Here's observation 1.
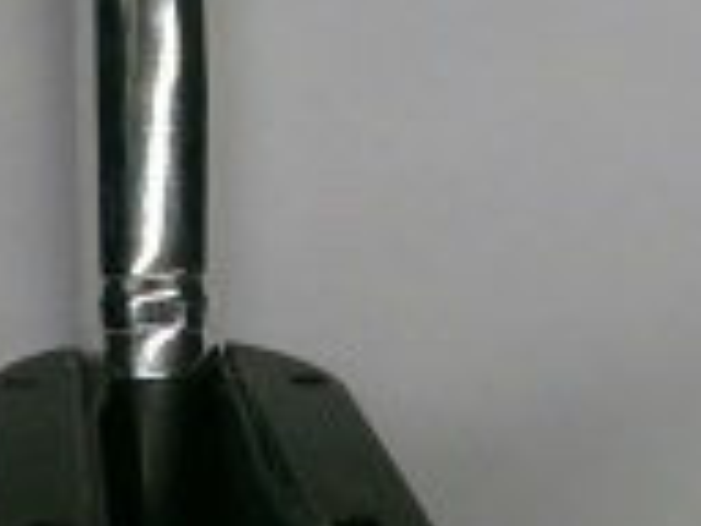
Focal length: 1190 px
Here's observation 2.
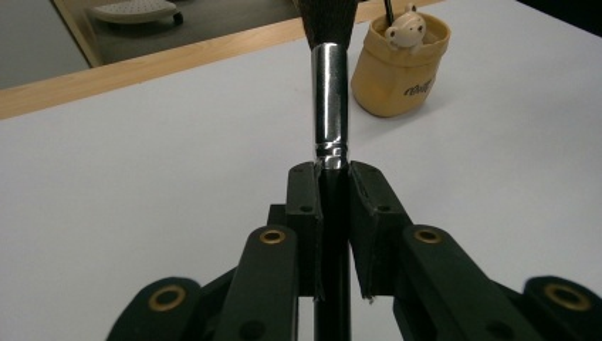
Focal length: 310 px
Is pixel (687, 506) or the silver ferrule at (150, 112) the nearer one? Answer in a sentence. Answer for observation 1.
Of pixel (687, 506) and the silver ferrule at (150, 112), the shallower in depth is the silver ferrule at (150, 112).
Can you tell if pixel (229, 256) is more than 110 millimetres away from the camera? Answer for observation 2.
yes
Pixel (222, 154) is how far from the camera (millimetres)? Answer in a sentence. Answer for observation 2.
From where the picture was taken, pixel (222, 154) is about 283 millimetres away.
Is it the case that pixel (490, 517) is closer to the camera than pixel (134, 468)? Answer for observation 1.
no
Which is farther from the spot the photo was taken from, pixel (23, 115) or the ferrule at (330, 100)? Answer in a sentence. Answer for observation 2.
Checking pixel (23, 115) against the ferrule at (330, 100), the farther from the camera turns out to be pixel (23, 115).
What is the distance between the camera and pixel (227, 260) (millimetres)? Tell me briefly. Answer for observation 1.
Along the camera's viewing axis, pixel (227, 260) is 115 millimetres out.
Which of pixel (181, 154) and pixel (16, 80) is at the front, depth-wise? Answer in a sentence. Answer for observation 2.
For pixel (181, 154) versus pixel (16, 80), closer to the camera is pixel (181, 154).
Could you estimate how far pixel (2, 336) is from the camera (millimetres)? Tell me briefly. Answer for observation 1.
The camera is separated from pixel (2, 336) by 108 millimetres.
